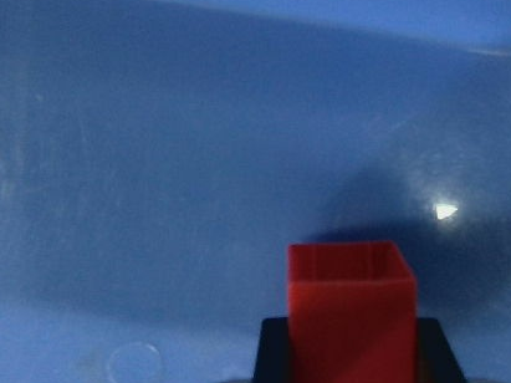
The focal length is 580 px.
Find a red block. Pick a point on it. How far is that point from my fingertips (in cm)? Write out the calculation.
Where the fingertips would meet: at (355, 349), depth ≈ 16.0 cm
Red block: at (351, 290), depth ≈ 14.1 cm
Ahead = object depth - fingertip depth = 14.1 - 16.0 = -1.9 cm
Right of the fingertips ≈ -0.3 cm
Down from the fingertips ≈ -2.2 cm
Straight-line distance = sqrt(ahead^2 + right^2 + down^2) = sqrt((-1.9)^2 + (-0.3)^2 + (-2.2)^2) = 2.9 cm
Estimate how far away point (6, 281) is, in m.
0.168
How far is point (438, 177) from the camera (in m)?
0.175
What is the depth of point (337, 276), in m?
0.152
